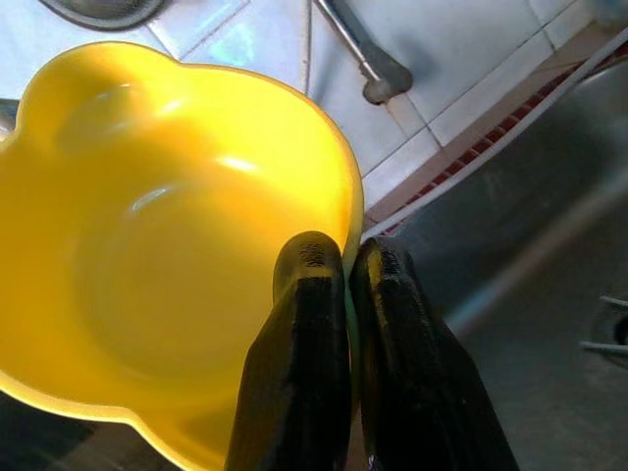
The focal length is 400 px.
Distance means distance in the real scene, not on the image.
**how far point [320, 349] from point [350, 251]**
4.2 centimetres

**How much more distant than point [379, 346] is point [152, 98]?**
8.6 centimetres

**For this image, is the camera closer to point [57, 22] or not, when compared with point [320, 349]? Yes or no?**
no

